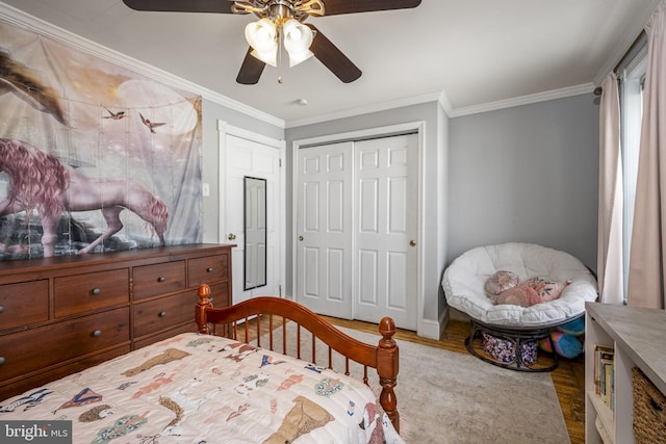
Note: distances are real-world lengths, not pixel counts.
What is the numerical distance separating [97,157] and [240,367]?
197cm

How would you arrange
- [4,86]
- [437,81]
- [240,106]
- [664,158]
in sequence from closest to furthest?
[664,158] < [4,86] < [437,81] < [240,106]

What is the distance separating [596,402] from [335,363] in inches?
66.2

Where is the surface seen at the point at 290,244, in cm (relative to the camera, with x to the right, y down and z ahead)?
(-55, 30, 390)

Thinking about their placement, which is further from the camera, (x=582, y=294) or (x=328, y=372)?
(x=582, y=294)

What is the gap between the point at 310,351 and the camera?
8.77ft

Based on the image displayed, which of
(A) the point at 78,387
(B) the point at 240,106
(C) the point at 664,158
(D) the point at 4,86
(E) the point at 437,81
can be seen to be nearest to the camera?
(A) the point at 78,387

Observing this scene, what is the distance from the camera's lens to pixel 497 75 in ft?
8.52

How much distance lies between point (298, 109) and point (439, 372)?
2.97 meters

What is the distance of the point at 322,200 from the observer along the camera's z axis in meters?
3.67

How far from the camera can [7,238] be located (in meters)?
1.75

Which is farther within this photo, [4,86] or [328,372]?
[4,86]

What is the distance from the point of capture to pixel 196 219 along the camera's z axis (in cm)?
279

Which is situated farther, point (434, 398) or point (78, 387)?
point (434, 398)

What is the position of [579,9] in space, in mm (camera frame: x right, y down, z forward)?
(1465, -1264, 1765)

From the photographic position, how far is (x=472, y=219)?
3422 millimetres

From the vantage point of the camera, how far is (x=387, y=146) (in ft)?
10.8

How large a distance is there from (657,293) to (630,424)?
2.70 feet

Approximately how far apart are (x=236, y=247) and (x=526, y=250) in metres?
2.99

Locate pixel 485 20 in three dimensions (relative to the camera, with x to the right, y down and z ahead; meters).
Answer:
(0.95, -1.26, 1.85)

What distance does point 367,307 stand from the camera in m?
3.44

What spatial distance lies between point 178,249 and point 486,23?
8.69ft

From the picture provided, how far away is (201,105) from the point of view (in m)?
2.85
